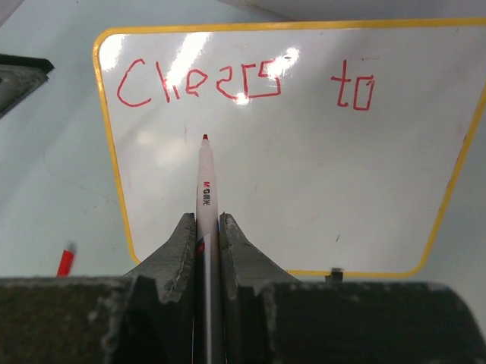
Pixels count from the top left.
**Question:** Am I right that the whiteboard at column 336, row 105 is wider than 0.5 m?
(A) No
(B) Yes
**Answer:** (A) No

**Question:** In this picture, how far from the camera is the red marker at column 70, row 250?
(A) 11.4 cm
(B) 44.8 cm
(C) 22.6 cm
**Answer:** (B) 44.8 cm

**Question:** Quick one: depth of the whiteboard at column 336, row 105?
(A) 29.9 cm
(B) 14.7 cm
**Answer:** (A) 29.9 cm

